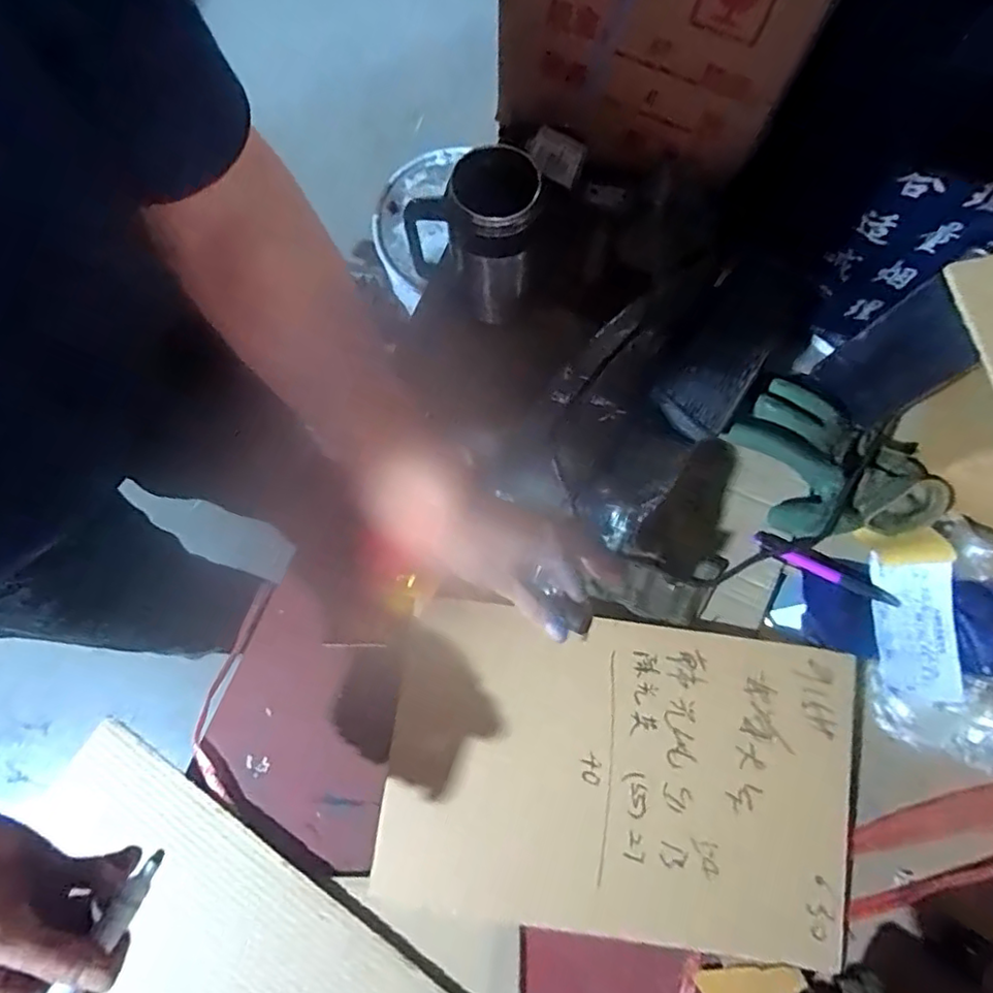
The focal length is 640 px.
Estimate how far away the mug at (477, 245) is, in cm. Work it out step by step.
Opposite edges: (488, 145), (490, 325)
Physical size across the view: about 16.2 cm
Size in pixels = sqrt((490 - 488)^2 + (325 - 145)^2) = 180 px
Distance from the camera = focal length * physical size / size in pixels = 640 * 16.2 / 180 = 57.6 cm
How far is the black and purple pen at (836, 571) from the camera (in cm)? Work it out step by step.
Opposite edges: (754, 539), (898, 600)
Physical size across the view: about 14.0 cm
Size in pixels = sqrt((898 - 754)^2 + (600 - 539)^2) = 156 px
Distance from the camera = focal length * physical size / size in pixels = 640 * 14.0 / 156 = 57.4 cm
